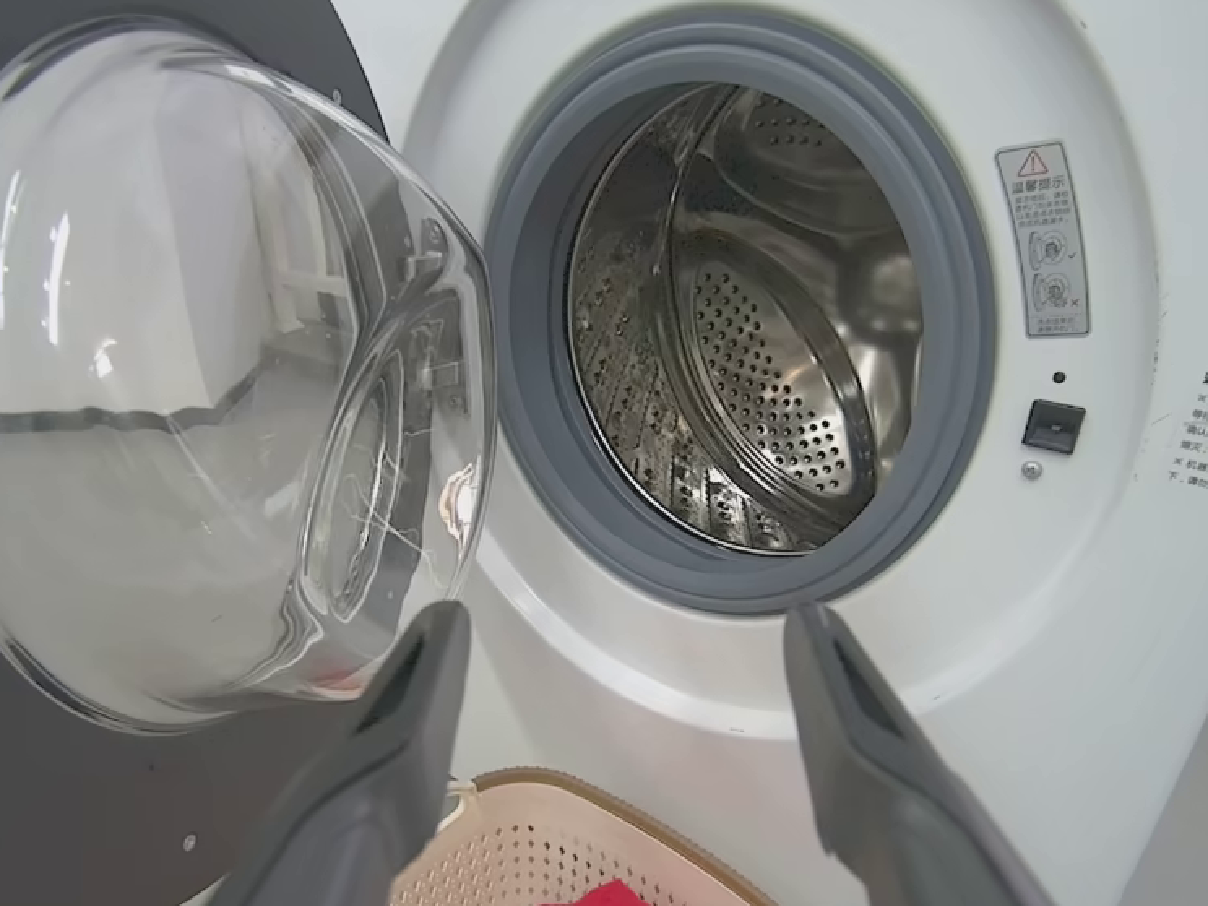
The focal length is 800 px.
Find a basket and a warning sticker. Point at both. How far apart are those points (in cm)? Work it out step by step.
Basket: at (533, 840), depth: about 59.3 cm
Warning sticker: at (1031, 166), depth: about 32.3 cm
Gap across the image: about 45.5 cm
Depth gap = 59.3 - 32.3 = 27.0 cm
Distance = sqrt(gap across the image^2 + depth gap^2) = sqrt(45.5^2 + 27.0^2) = 52.9 cm
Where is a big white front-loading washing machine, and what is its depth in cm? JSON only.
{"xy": [931, 190], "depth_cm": 34.7}
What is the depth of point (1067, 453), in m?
0.350
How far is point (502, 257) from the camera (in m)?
0.512
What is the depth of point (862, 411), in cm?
74.5
